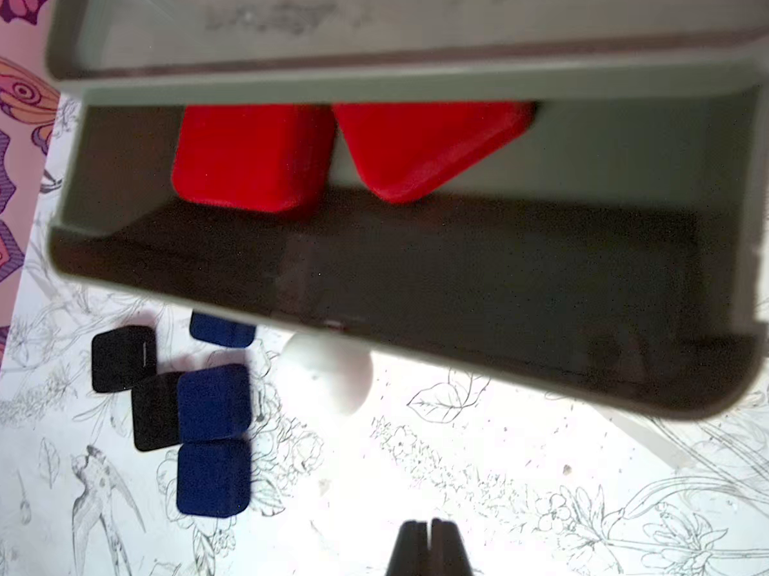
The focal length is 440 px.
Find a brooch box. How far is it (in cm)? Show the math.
Pixel: (215, 400)
Edge pixels: (178, 407), (251, 399)
Apparent span = √((251 − 178)² + (407 − 399)²) = 73 px
Actual span ≈ 6.1 cm
Depth = focal length × actual span / apparent span = 440 × 6.1 / 73 = 36.8 cm
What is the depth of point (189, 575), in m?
0.37
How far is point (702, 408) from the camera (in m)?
0.08
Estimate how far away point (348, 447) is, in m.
0.33
